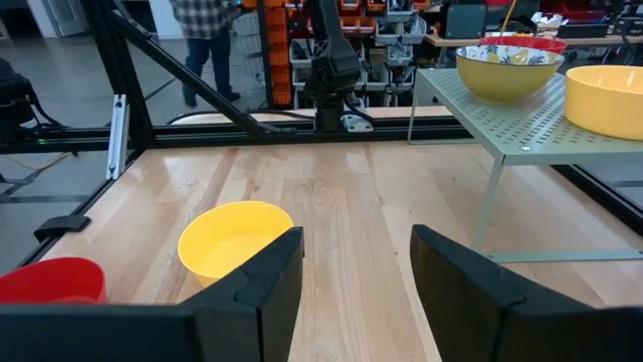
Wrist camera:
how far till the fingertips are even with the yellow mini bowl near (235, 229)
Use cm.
approximately 25.3 cm
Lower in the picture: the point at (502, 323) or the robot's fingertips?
the point at (502, 323)
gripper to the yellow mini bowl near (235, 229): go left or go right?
left
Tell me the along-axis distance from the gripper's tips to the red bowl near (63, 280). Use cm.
approximately 17.0 cm
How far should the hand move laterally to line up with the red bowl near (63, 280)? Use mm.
left by 270 mm
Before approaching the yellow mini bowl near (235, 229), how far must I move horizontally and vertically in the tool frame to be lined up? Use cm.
left by 11.7 cm and down by 13.7 cm
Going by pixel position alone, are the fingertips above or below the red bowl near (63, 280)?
above
